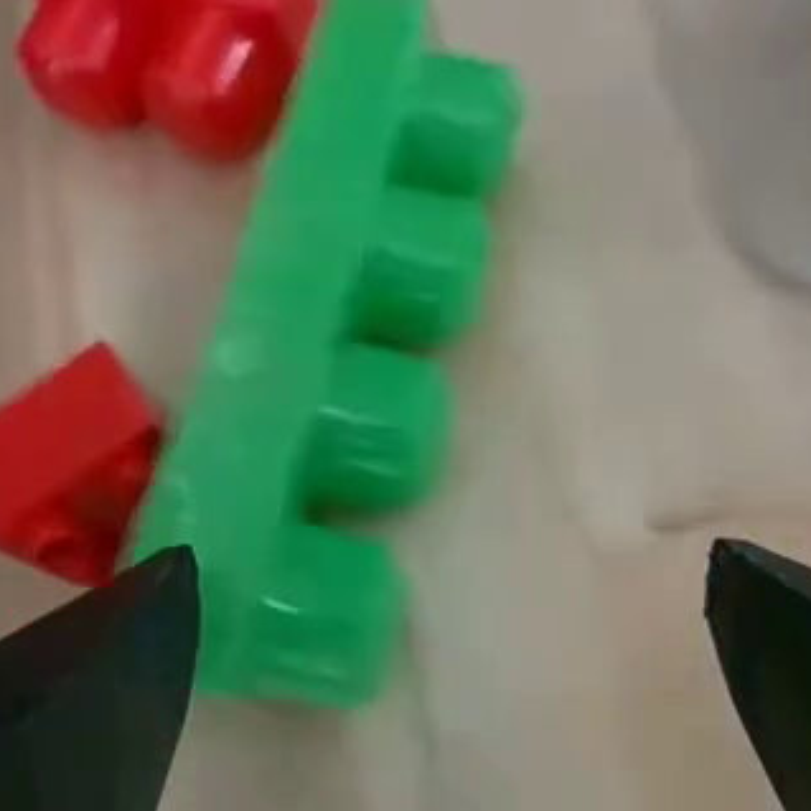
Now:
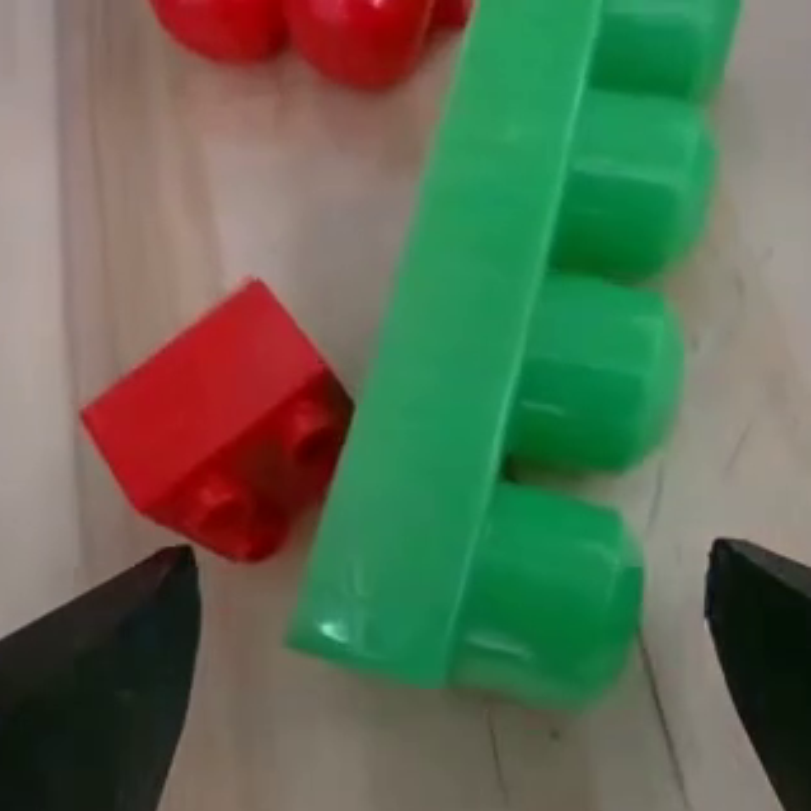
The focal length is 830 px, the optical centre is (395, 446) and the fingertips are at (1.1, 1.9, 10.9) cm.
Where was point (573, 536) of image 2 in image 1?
[352, 568]
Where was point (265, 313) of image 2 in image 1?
[107, 372]
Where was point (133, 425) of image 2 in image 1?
out of view
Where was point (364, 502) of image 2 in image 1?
[185, 531]
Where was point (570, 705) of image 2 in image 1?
[355, 712]
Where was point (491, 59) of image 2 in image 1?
[301, 157]
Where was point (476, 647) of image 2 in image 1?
[273, 662]
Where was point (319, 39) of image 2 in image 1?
[171, 114]
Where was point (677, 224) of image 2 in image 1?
[458, 305]
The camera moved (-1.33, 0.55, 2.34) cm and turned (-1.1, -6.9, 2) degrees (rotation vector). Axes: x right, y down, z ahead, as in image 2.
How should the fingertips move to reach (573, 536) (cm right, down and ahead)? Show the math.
Match in image 1: (352, 568)
Lens distortion: small
With the camera's turn undone = (352, 568) rotated by (1.1, 6.9, -2) degrees = (456, 552)
Parallax in x = 456 - 573 = -117 px
Pixels from centre = 456 - 395 = 61 px
Depth = (focal length * move right - pixels from centre * move ahead) / parallax = (830 * (-1.33) - 61 * 2.34) / (-117) = (-1103.9 - 142.74) / (-117) = -1246.64 / (-117) = 10.7 cm
Right of the camera = (x - centre x) * depth / focal length = (573 - 395) * 10.7 / 830 = 2.3 cm
Down from the camera = (y - centre y) * depth / focal length = (536 - 446) * 10.7 / 830 = 1.2 cm
Offset = (right, down, depth) - fingertips = (2.3, 1.2, 10.7) - (1.1, 1.9, 10.9) = (1.2, -0.7, -0.2) cm
Between the fingers? yes
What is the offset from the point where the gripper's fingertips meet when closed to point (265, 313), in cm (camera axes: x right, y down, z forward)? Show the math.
Match in image 1: (107, 372)
Lens distortion: small
With the camera's turn undone = (107, 372) rotated by (1.1, 6.9, -2) degrees = (212, 367)
Parallax in y = 367 - 313 = 54 px
Pixels from centre = 367 - 446 = -79 px
Depth = (focal length * move down - pixels from centre * move ahead) / parallax = (830 * 0.55 - (-79) * 2.34) / 54 = (456.5 - (-184.86)) / 54 = 641.36 / 54 = 11.9 cm
Right of the camera = (x - centre x) * depth / focal length = (265 - 395) * 11.9 / 830 = -1.9 cm
Down from the camera = (y - centre y) * depth / focal length = (313 - 446) * 11.9 / 830 = -1.9 cm
Offset = (right, down, depth) - fingertips = (-1.9, -1.9, 11.9) - (1.1, 1.9, 10.9) = (-3.0, -3.8, 1.0) cm
Between the fingers? no
